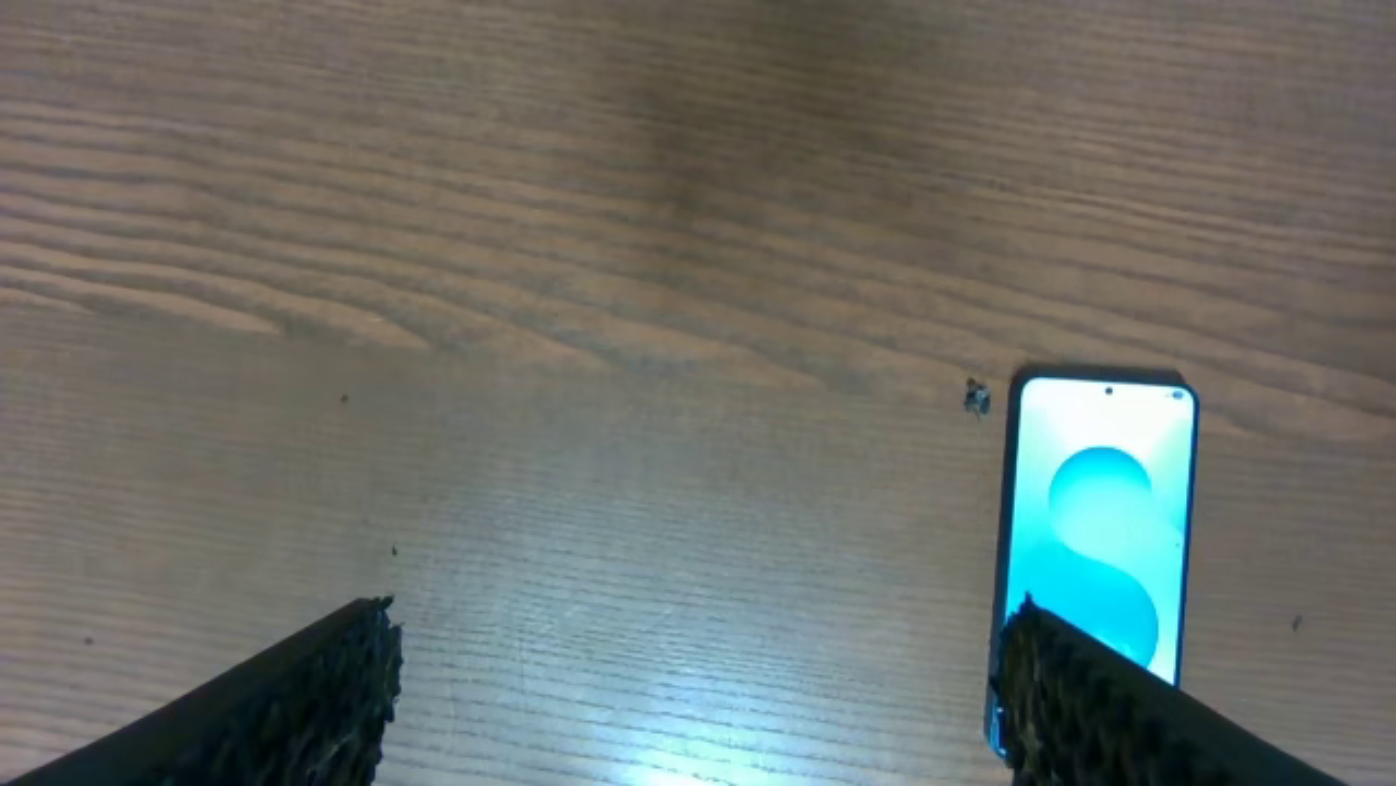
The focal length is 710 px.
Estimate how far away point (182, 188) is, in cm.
28.2
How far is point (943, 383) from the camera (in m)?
0.291
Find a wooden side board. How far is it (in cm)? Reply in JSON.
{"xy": [681, 557], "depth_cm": 28.8}
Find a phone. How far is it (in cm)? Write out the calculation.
Pixel: (1102, 422)
Edges: (1001, 515), (1188, 529)
Apparent size = sqrt((1188 - 1001)**2 + (529 - 515)**2) = 188 px
Physical size ~ 7.6 cm
Depth = focal length * physical size / apparent size = 710 * 7.6 / 188 = 28.7 cm
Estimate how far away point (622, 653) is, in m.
0.288
